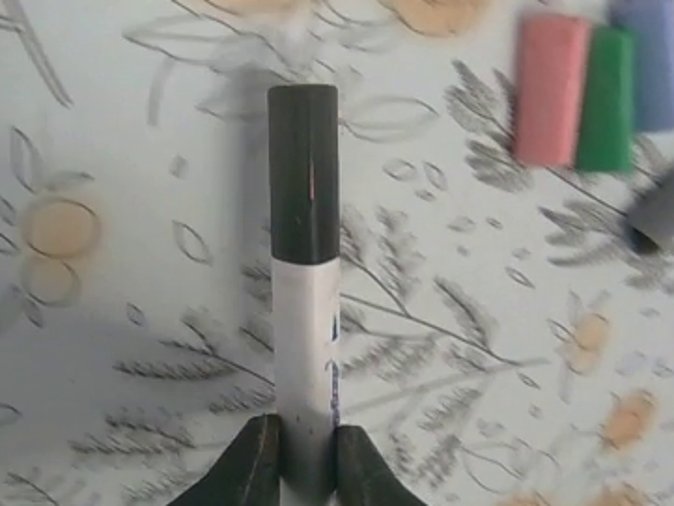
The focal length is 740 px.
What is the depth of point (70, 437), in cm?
14.6
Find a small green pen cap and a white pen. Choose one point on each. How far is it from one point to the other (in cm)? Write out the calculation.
Small green pen cap: at (609, 107), depth: about 15.9 cm
White pen: at (305, 210), depth: about 12.6 cm
Difference across the image: about 7.2 cm
Depth difference = 15.9 - 12.6 = 3.3 cm
Total distance = sqrt(difference across the image^2 + depth difference^2) = sqrt(7.2^2 + 3.3^2) = 7.9 cm
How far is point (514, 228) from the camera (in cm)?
17.3
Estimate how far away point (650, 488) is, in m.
0.238
